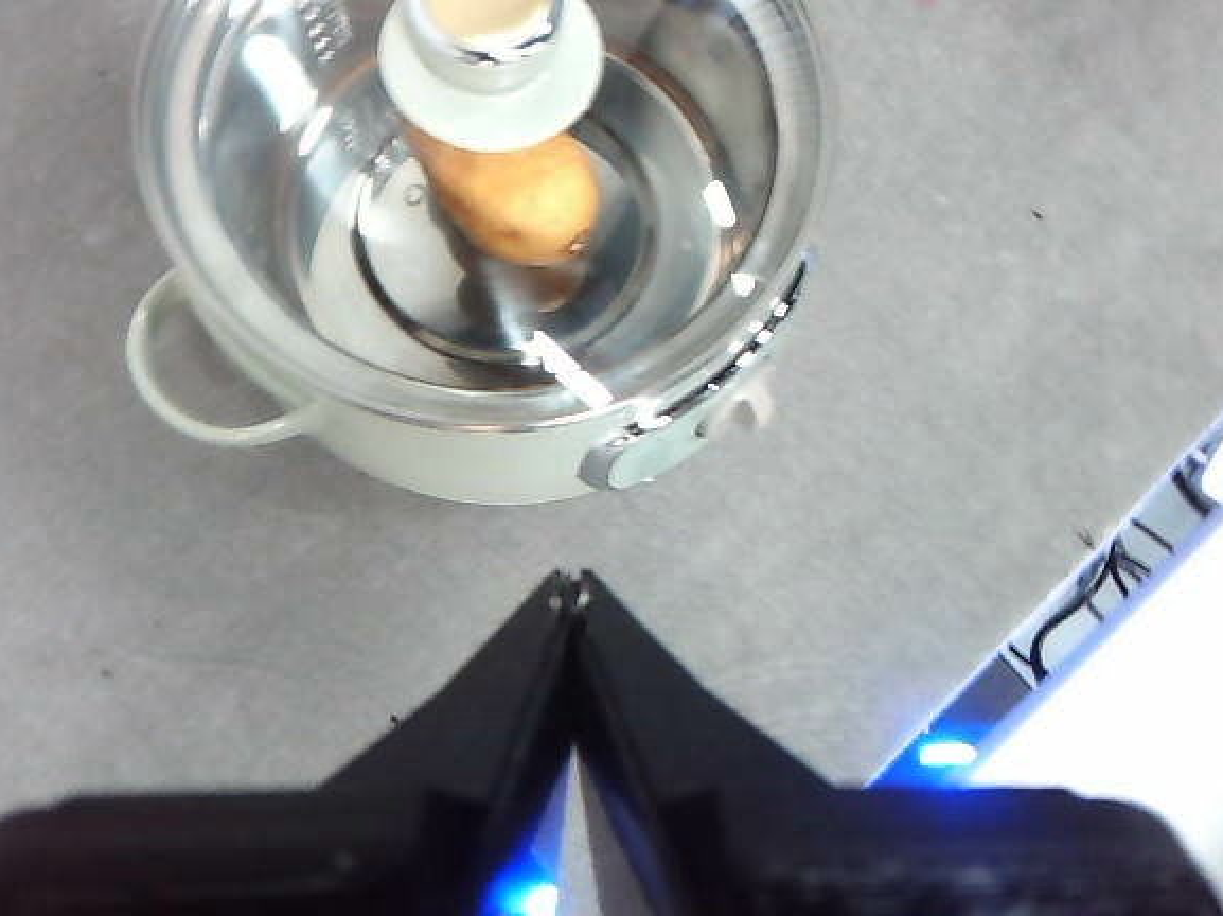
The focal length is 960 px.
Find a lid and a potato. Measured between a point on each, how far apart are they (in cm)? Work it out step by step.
Lid: pixel (477, 153), depth ≈ 30.9 cm
Potato: pixel (524, 204), depth ≈ 35.3 cm
Difference across the image ≈ 1.5 cm
Depth difference = 35.3 - 30.9 = 4.4 cm
Distance = sqrt(difference across the image^2 + depth difference^2) = sqrt(1.5^2 + 4.4^2) = 4.6 cm
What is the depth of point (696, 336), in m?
0.328
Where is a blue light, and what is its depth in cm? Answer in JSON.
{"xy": [940, 751], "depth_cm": 42.0}
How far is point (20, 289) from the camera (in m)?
0.464
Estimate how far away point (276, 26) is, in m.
0.362
